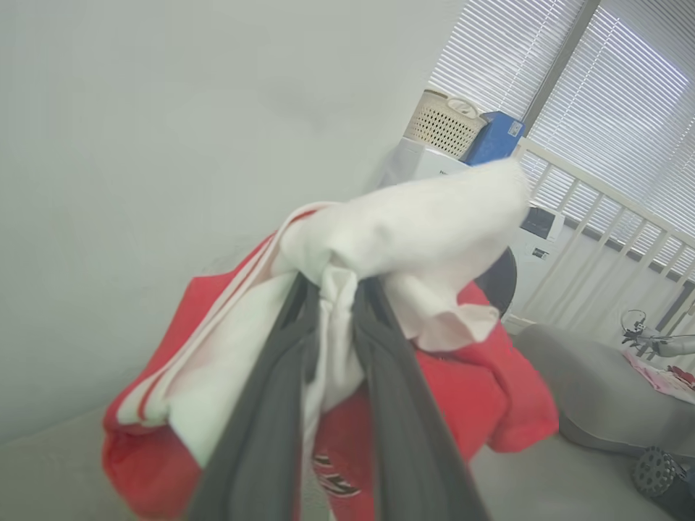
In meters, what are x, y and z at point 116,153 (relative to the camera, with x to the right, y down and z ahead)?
(-0.292, -0.135, 0.436)

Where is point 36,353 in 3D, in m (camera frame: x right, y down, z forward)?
(-0.440, 0.132, 0.489)

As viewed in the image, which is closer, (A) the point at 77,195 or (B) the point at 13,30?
(B) the point at 13,30

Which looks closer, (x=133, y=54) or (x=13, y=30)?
(x=13, y=30)

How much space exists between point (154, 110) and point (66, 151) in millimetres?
113

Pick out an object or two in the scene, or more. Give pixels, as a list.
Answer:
- garment [510,405]
- white appliance [422,158]

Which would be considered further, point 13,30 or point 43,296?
point 43,296

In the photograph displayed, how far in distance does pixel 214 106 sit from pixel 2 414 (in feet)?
1.77

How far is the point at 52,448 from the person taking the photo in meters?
0.39

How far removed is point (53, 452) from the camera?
14.97 inches

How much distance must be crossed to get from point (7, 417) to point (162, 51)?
0.56 metres

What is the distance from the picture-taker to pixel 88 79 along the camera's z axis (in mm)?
375

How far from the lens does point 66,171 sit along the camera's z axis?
1.328 feet

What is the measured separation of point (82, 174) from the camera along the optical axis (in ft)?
1.38

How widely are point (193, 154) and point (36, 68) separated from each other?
7.86 inches

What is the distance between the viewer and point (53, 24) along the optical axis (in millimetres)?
328

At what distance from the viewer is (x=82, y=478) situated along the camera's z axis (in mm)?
365

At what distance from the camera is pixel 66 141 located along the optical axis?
1.280ft
